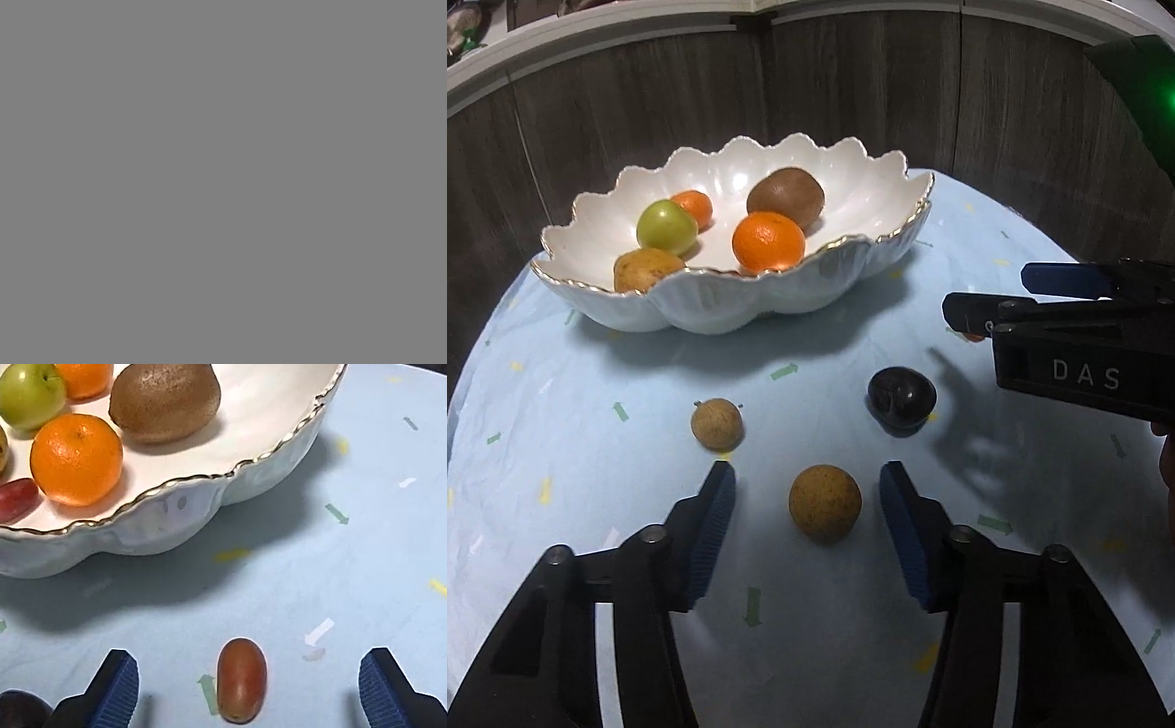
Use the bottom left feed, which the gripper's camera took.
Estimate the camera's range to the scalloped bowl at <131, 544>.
144 mm
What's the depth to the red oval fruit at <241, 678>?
138 mm
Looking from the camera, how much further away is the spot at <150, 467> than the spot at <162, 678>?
76 mm
